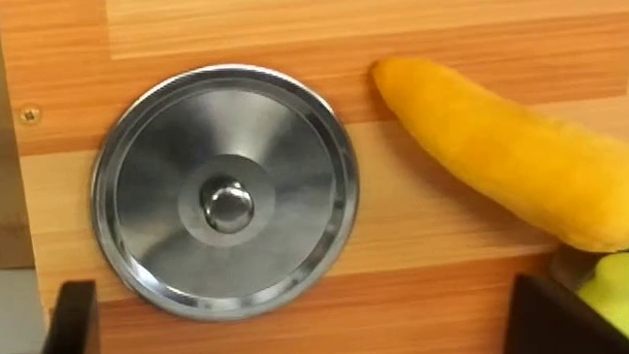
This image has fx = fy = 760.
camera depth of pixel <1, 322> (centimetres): 31.7
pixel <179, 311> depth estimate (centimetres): 26.9
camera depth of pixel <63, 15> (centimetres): 24.3
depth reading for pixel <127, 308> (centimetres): 28.1
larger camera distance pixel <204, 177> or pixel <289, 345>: pixel <289, 345>
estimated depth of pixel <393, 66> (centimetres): 26.6
